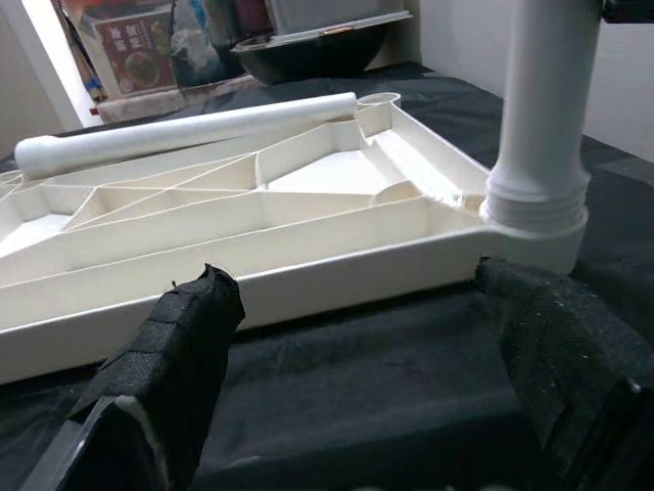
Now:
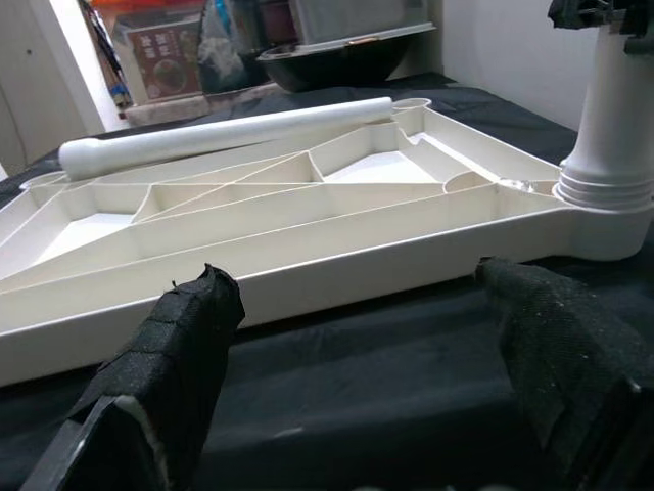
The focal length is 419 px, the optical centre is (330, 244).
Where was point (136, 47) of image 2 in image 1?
[105, 39]
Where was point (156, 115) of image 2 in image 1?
[130, 110]
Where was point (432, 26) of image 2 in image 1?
[409, 14]
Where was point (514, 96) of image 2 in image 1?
[491, 86]
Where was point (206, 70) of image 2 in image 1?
[180, 62]
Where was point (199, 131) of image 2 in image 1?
[154, 128]
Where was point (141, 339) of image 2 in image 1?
on the gripper
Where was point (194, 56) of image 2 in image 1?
[167, 48]
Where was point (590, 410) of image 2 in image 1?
on the gripper
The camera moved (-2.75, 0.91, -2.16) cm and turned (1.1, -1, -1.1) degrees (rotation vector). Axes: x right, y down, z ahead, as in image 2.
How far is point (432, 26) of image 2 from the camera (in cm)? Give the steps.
In image 1: (409, 14)
Lens distortion: small
Corrected for the turn = (409, 14) rotated by (-1.1, 1, 1.1) degrees = (420, 25)
Disparity in x = 420 - 432 = -12 px
Pixels from centre = 420 - 330 = 90 px
Depth = (focal length * move right - pixels from centre * move ahead) / disparity = (419 * (-2.75) - 90 * (-2.16)) / (-12) = (-1152.25 - (-194.4)) / (-12) = -957.85 / (-12) = 79.8 cm
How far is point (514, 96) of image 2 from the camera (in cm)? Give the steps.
In image 1: (491, 86)
Lens distortion: small
Corrected for the turn = (491, 86) rotated by (-1.1, 1, 1.1) degrees = (501, 97)
Disparity in x = 501 - 514 = -13 px
Pixels from centre = 501 - 330 = 171 px
Depth = (focal length * move right - pixels from centre * move ahead) / disparity = (419 * (-2.75) - 171 * (-2.16)) / (-13) = (-1152.25 - (-369.36)) / (-13) = -782.89 / (-13) = 60.2 cm
